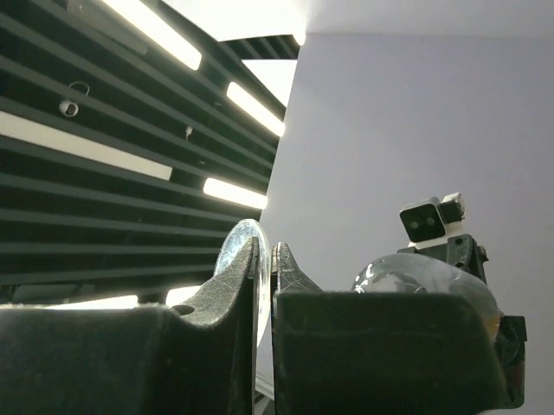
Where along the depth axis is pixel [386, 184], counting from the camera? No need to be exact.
86 cm
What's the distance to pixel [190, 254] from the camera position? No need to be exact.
253 cm
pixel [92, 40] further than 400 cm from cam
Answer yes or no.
no
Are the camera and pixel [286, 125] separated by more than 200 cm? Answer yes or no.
no
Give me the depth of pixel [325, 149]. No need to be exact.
94 cm
